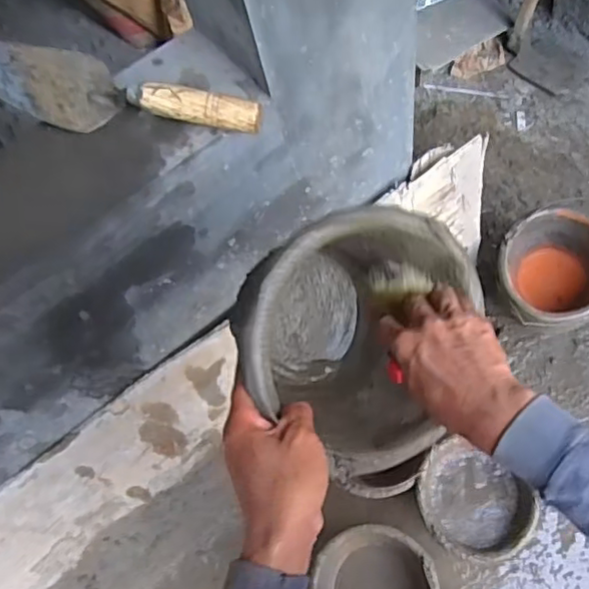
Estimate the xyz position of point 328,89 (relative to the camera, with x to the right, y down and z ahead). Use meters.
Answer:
(0.046, -0.245, 0.752)

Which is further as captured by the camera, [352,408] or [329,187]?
[329,187]

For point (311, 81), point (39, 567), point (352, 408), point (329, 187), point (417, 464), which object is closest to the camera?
point (352, 408)

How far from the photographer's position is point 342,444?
55.3cm

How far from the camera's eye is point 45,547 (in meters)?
1.113

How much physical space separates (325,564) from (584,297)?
0.805 meters

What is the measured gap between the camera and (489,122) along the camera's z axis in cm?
173.5

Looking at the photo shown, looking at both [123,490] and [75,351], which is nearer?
[75,351]

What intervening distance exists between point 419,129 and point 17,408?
131.3 cm

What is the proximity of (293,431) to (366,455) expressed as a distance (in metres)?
0.113

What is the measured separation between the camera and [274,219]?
2.884 feet

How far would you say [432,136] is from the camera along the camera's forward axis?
176.4 cm

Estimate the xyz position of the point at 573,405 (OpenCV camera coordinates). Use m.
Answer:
(0.683, 0.272, 1.397)

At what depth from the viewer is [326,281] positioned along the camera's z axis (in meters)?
0.702

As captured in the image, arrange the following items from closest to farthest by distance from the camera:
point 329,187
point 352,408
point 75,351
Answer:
point 352,408
point 75,351
point 329,187

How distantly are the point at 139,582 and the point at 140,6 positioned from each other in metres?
1.522

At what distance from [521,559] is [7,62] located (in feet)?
4.188

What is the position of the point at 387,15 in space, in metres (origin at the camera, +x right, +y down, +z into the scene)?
(0.113, -0.327, 0.722)

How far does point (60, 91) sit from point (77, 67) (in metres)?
0.035

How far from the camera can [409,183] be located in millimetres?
1042

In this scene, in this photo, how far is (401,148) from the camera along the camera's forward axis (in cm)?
97.5

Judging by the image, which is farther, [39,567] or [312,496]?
[39,567]

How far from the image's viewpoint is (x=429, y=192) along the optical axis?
3.503ft
